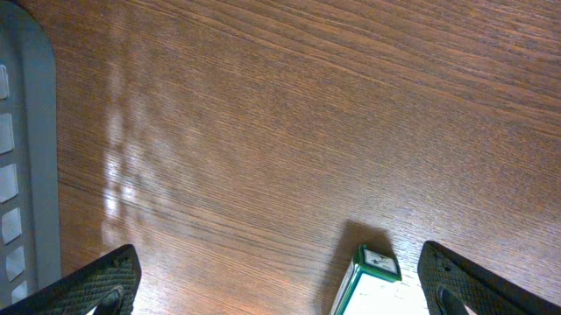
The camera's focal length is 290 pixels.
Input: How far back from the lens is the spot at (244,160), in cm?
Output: 21.7
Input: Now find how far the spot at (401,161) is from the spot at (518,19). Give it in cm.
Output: 10.3
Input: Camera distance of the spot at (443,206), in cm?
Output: 20.1
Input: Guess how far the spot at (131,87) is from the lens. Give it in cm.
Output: 21.4
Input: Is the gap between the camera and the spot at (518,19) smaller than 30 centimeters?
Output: Yes
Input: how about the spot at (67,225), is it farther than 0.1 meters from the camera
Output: Yes
